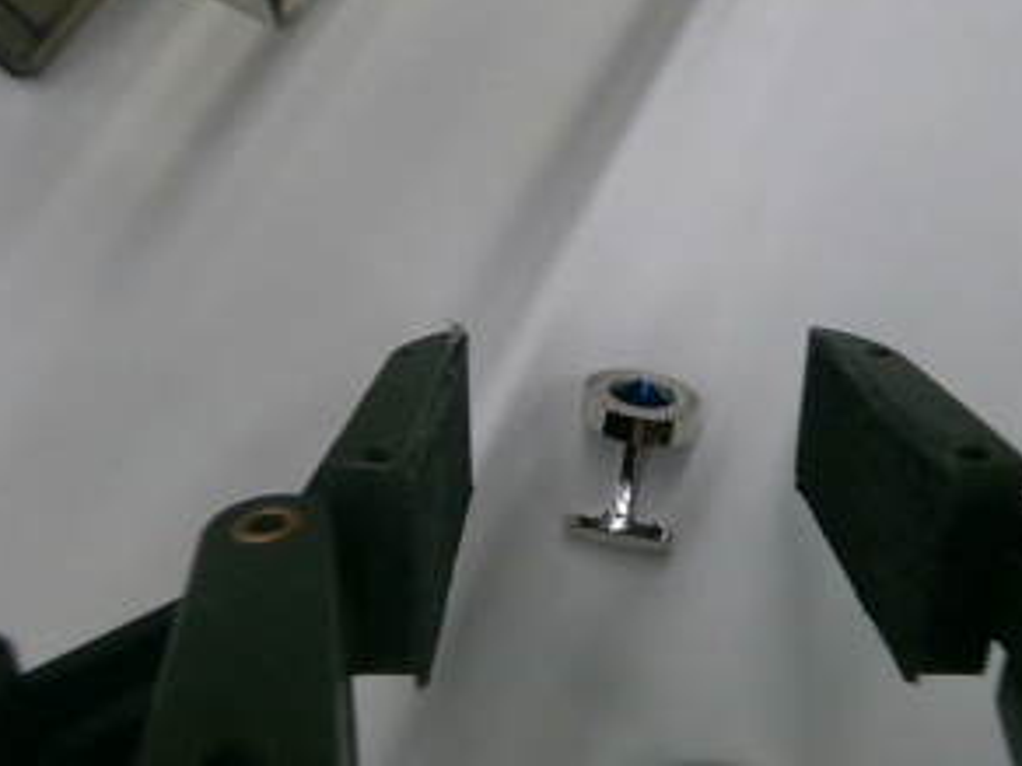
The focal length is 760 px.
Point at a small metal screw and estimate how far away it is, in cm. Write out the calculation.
Position in the image: (642, 407)
Edge pixels: (618, 545), (646, 372)
Span in pixels = sqrt((646 - 618)**2 + (545 - 372)**2) = 175 px
True span ~ 2.9 cm
Distance from the camera = focal length * true span / span in pixels = 760 * 2.9 / 175 = 12.6 cm
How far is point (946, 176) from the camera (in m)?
0.141
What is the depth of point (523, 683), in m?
0.120
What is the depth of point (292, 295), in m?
0.139
